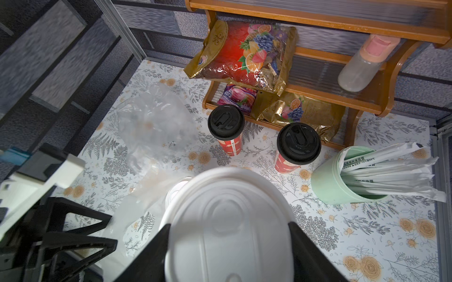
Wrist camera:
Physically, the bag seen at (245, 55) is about 233 mm in length.
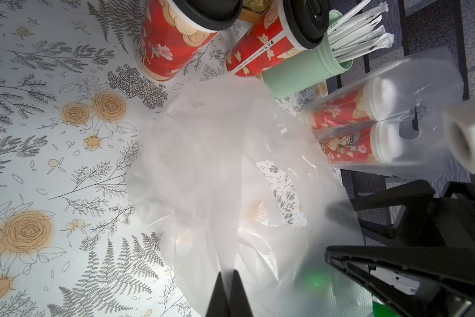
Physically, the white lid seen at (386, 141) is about 88 mm in length.
